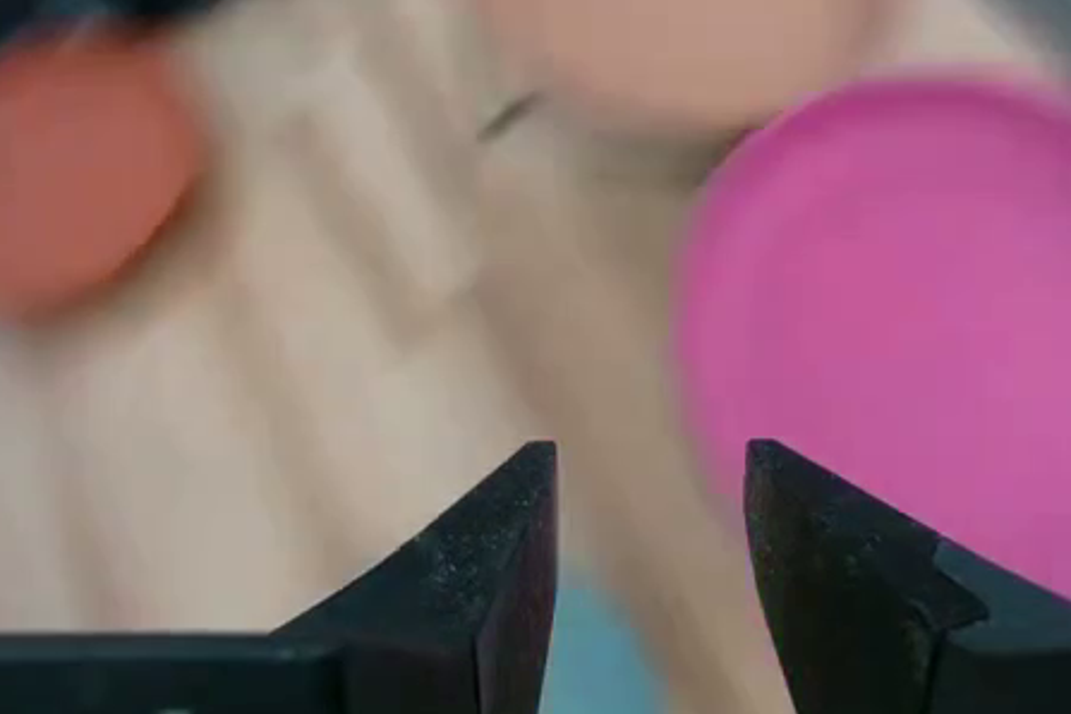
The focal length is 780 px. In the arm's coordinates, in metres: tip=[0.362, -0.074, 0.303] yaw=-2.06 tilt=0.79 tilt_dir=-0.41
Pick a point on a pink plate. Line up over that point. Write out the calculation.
Pink plate: at (966, 319)
Where the gripper would land: (653, 629)
Gap right in the image: about 0.117 m
Gap up in the image: about 0.096 m
Image right, in the arm's axes = (cos(yaw), sin(yaw)) = (cos(-2.06), sin(-2.06)) = (-0.470, -0.883)
Image up, in the arm's axes = (-sin(yaw), cos(yaw)) = (0.883, -0.470)
Move = gap right * image right + gap up * image up = 0.117 * (-0.470, -0.883) + 0.096 * (0.883, -0.470) = (0.030, -0.148) m
Goal = tip + move = (0.362, -0.074) + (0.030, -0.148) = (0.392, -0.222) m
Distance to move = sqrt(0.030^2 + (-0.148)^2) = 0.151 m
Lined up before the move (within 0.02 m)? 0.151 >= 0.02, so no
